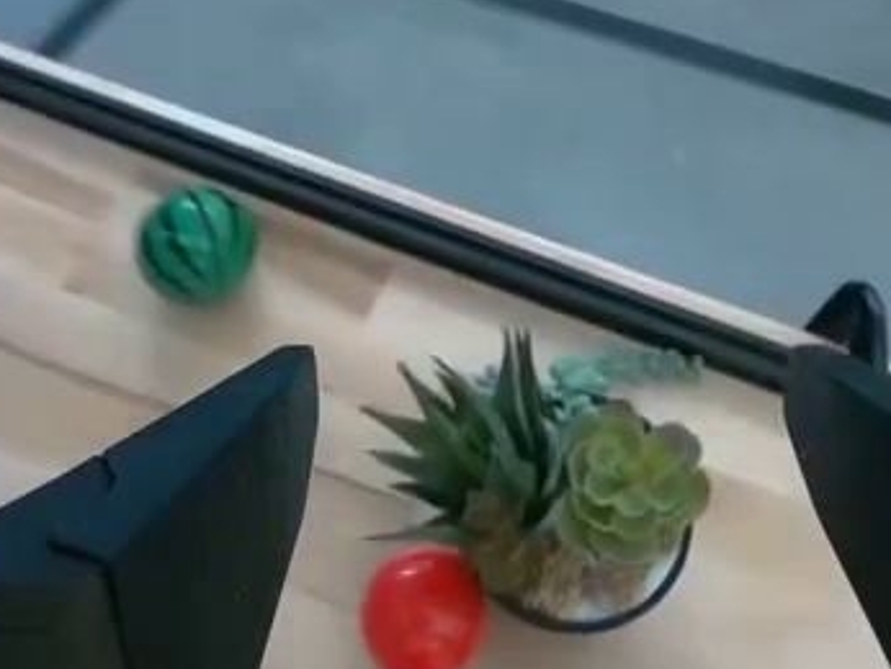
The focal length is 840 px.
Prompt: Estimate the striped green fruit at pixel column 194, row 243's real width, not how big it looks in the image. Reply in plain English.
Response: Maybe 6 cm.

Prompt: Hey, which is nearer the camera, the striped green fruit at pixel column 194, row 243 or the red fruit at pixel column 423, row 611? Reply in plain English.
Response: Should be the red fruit.

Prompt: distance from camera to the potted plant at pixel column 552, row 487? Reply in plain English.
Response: Estimated at 33 cm.

